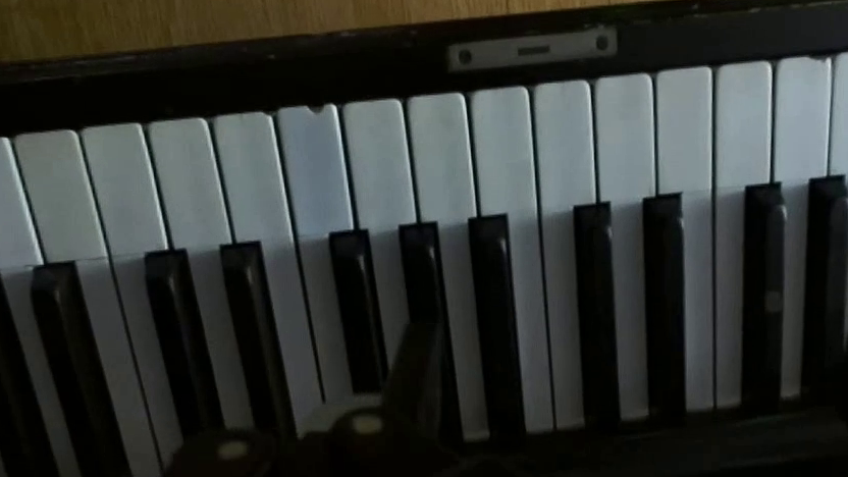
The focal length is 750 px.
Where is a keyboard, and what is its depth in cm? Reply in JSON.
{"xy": [660, 186], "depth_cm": 29.7}
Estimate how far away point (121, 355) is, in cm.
29.7
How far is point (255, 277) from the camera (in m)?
0.286
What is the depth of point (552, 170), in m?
0.291
